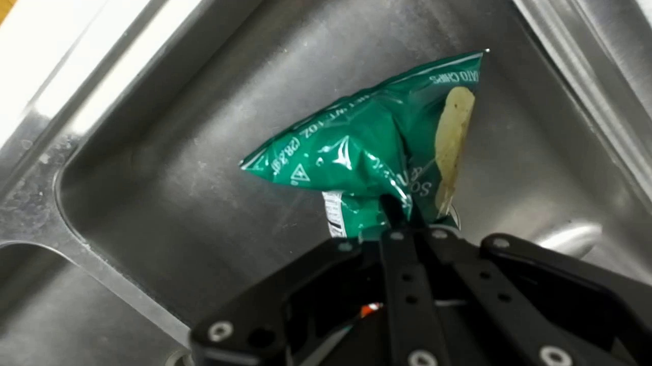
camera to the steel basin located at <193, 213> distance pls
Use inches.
about 17 in
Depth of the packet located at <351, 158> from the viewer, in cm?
about 14 cm
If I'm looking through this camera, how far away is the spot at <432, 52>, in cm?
about 35 cm
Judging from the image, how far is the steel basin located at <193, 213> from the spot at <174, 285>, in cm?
about 10 cm
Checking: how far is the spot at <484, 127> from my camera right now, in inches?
about 15 in
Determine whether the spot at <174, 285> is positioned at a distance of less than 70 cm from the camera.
yes
